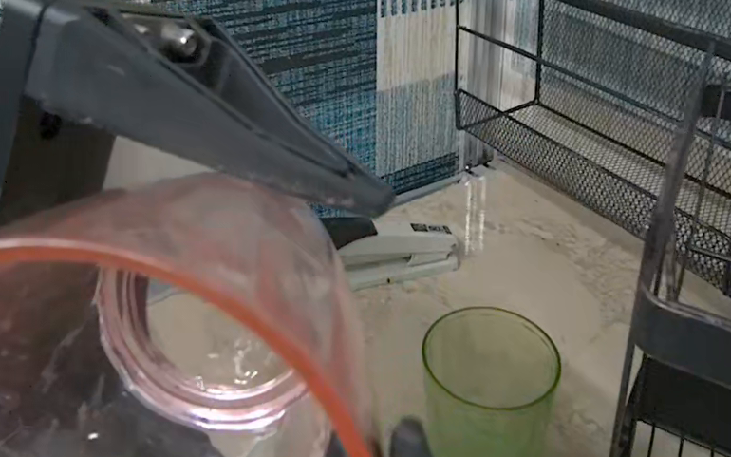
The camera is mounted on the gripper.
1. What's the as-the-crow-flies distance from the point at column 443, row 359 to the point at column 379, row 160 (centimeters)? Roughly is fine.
about 40 centimeters
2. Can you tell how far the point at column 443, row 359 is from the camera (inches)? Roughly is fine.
about 17 inches
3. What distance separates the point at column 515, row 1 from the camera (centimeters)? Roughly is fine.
about 72 centimeters
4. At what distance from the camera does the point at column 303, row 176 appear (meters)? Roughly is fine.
about 0.14 meters
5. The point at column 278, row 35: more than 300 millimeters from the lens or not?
yes
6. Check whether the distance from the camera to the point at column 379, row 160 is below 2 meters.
yes
